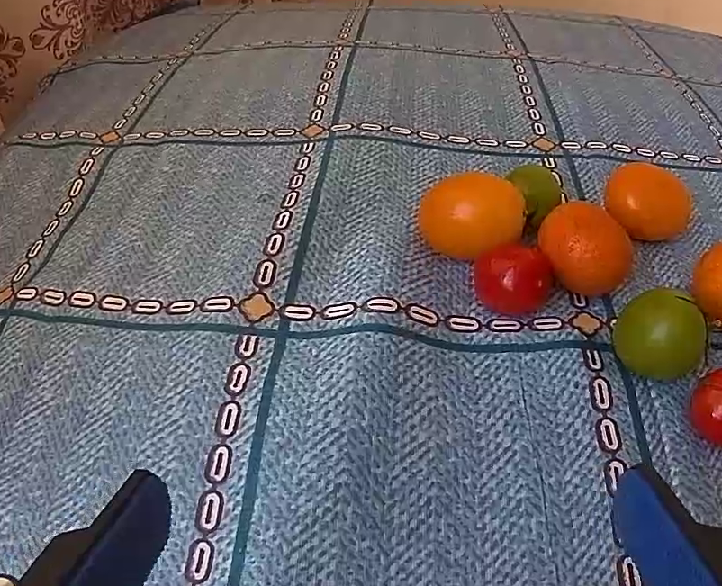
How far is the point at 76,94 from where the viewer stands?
1.156ft

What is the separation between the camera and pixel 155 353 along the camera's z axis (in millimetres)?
196

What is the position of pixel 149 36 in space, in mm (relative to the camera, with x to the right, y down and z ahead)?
(-191, -230, 435)

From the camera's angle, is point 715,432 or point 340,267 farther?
point 340,267

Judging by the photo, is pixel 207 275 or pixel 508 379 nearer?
pixel 508 379

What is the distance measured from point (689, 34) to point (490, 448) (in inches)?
20.01

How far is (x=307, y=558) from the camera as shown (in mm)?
142

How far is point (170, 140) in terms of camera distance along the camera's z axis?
298 millimetres

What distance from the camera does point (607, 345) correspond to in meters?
0.19

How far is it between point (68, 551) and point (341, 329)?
0.438 ft

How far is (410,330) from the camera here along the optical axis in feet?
0.65

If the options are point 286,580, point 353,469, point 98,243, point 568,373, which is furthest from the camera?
point 98,243

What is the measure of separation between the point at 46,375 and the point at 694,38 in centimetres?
59.3

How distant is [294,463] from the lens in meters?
0.16

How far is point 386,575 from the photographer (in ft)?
0.46

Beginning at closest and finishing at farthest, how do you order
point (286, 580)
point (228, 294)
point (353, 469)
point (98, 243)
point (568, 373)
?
1. point (286, 580)
2. point (353, 469)
3. point (568, 373)
4. point (228, 294)
5. point (98, 243)

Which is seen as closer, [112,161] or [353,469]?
[353,469]

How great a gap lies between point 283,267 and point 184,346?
0.05 m

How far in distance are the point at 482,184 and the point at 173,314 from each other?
5.16 inches

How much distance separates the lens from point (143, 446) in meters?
0.17

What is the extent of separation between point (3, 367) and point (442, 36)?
37.4cm

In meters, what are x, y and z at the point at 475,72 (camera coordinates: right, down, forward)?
(0.075, -0.148, 0.346)

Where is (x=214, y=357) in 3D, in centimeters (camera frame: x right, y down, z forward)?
(-5.3, 2.3, 19.4)
